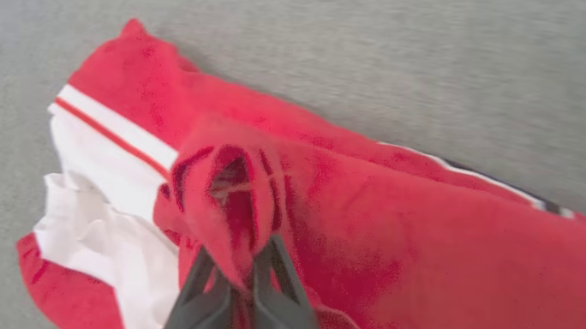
So how far is the garment at (460, 268) from the spot at (522, 44) in mm?
96 mm.
does the garment at (460, 268) sit closer to the lens than the spot at (230, 38) does
Yes.
How far does the camera sit from the spot at (160, 44) in mm?
197 mm.
I'd like the distance from the camera to the spot at (192, 7). Use mm.
229 mm.
Which of the spot at (164, 259) and the spot at (522, 44) is the camera farther from?
The spot at (522, 44).
dist the spot at (349, 152) to the spot at (160, 44) in mm?
106 mm.
The spot at (349, 152) closer than the spot at (3, 56)?
Yes.
